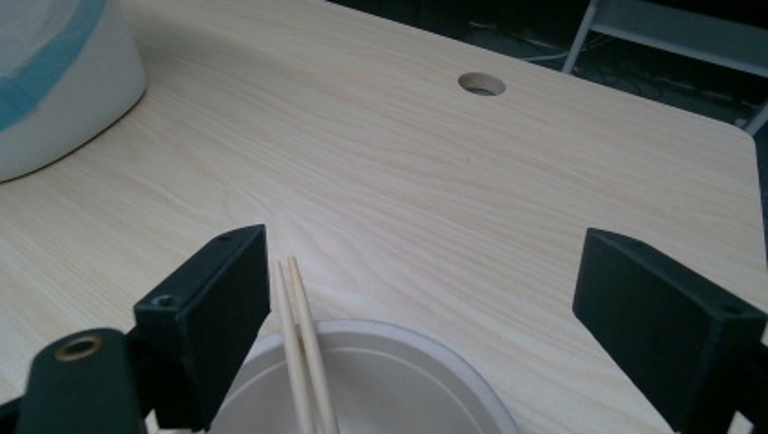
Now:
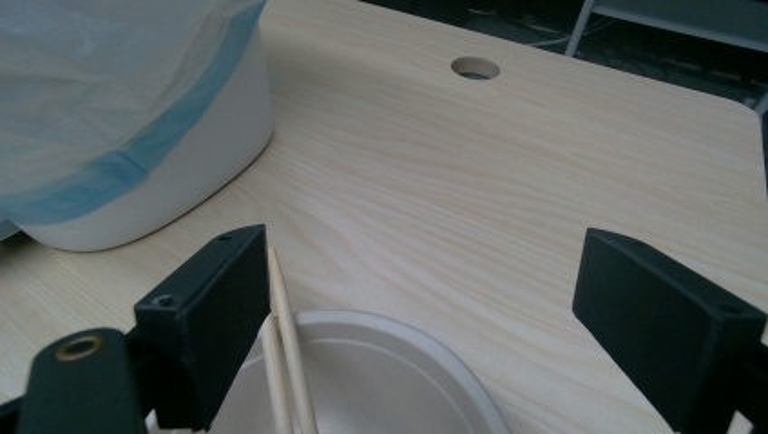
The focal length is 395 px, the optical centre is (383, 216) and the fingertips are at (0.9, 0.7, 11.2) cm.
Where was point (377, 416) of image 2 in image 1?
[394, 424]
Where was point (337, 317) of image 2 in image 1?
[357, 327]
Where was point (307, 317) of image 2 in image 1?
[327, 326]
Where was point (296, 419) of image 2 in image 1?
[319, 422]
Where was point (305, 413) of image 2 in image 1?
[328, 417]
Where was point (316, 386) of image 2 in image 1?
[336, 392]
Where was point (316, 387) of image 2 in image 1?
[336, 394]
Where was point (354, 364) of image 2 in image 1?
[373, 373]
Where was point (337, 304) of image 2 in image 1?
[351, 313]
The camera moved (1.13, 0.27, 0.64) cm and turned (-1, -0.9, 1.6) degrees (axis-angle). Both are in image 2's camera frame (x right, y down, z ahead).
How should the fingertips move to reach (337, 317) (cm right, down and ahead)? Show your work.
Match in image 1: (357, 327)
Lens distortion: small
Without the rotation = (357, 327) rotated by (1, 0.9, -1.6) degrees = (366, 320)
Parallax in x = 366 - 337 = 29 px
Pixels from centre = 366 - 383 = -17 px
Depth = (focal length × move right - pixels from centre × move ahead) / parallax = (395 × 1.13 - (-17) × 0.64) / 29 = (446.35 - (-10.88)) / 29 = 457.23 / 29 = 15.8 cm
Right of the camera = (x - centre x) × depth / focal length = (337 - 383) × 15.8 / 395 = -1.8 cm
Down from the camera = (y - centre y) × depth / focal length = (317 - 216) × 15.8 / 395 = 4.0 cm
From the fingertips = (right, down, depth) - fingertips = (-1.8, 4.0, 15.8) - (0.9, 0.7, 11.2) = (-2.7, 3.3, 4.6) cm
Would closing now pinch that exact spot? no
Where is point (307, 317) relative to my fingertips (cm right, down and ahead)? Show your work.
Match in image 1: (327, 326)
Lens distortion: small
Without the rotation = (327, 326) rotated by (1, 0.9, -1.6) degrees = (337, 320)
Parallax in x = 337 - 307 = 30 px
Pixels from centre = 337 - 383 = -46 px
Depth = (focal length × move right - pixels from centre × move ahead) / parallax = (395 × 1.13 - (-46) × 0.64) / 30 = (446.35 - (-29.44)) / 30 = 475.79 / 30 = 15.9 cm
Right of the camera = (x - centre x) × depth / focal length = (307 - 383) × 15.9 / 395 = -3.1 cm
Down from the camera = (y - centre y) × depth / focal length = (317 - 216) × 15.9 / 395 = 4.1 cm
From the fingertips = (right, down, depth) - fingertips = (-3.1, 4.1, 15.9) - (0.9, 0.7, 11.2) = (-4.0, 3.4, 4.7) cm
Would closing now pinch that exact spot? no
